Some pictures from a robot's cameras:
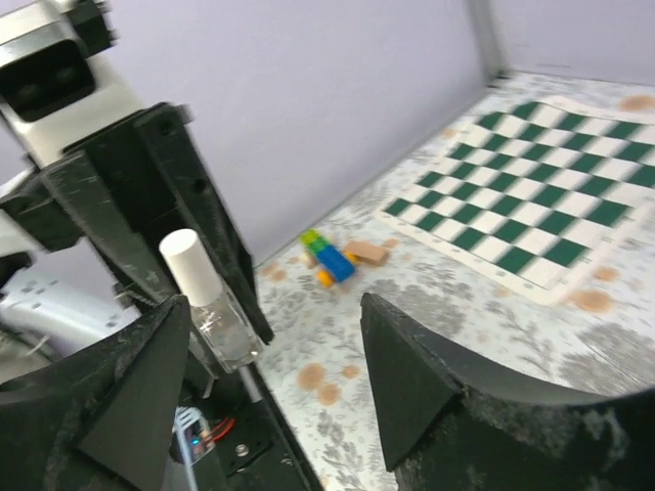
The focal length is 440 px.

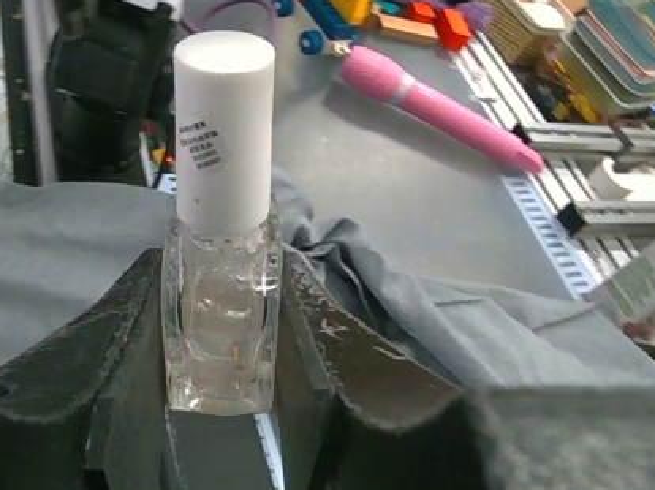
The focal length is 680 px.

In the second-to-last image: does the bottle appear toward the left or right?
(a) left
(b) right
(a)
